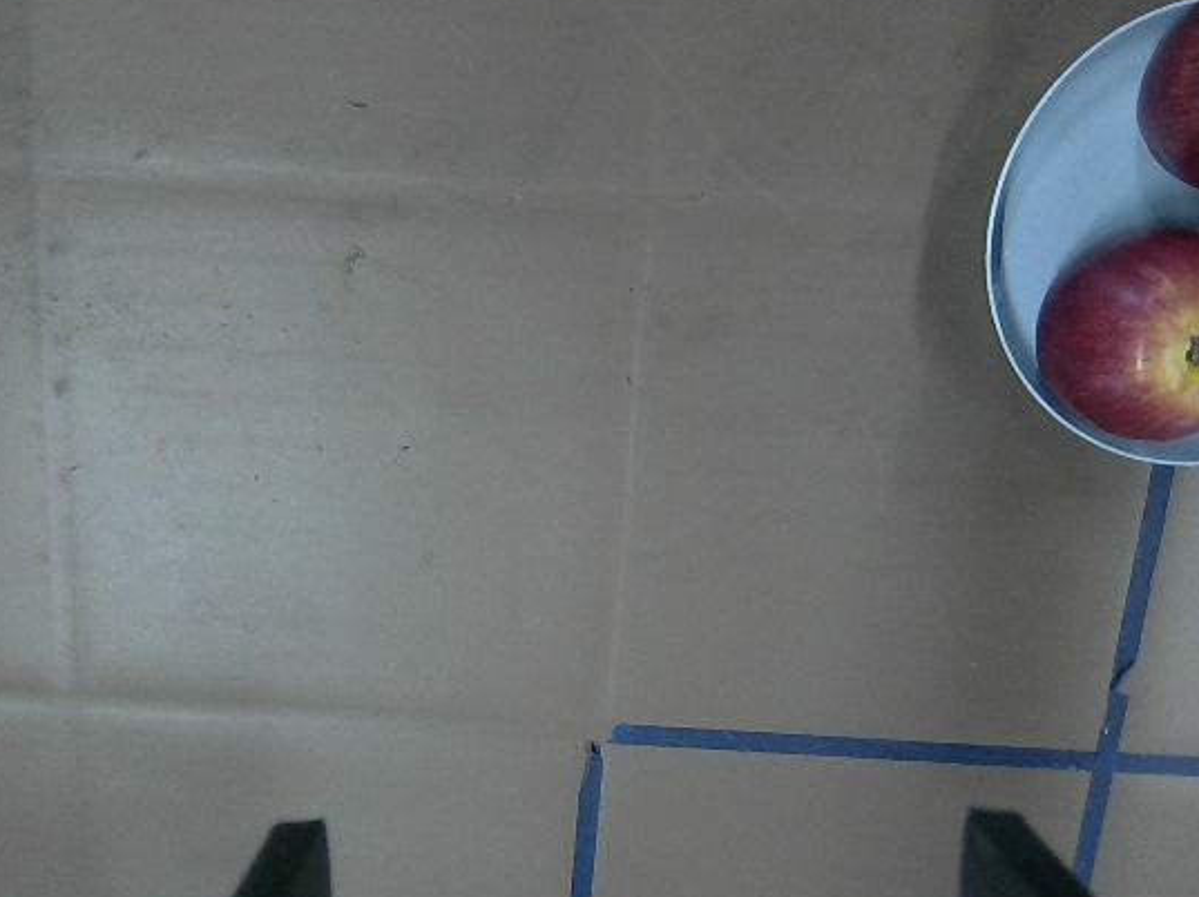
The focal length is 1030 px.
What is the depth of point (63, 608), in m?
0.462
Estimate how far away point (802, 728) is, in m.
0.476
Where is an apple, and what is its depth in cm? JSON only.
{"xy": [1155, 326], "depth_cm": 36.4}
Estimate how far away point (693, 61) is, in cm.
41.2
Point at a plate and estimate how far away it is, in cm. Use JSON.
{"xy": [1081, 181], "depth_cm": 41.7}
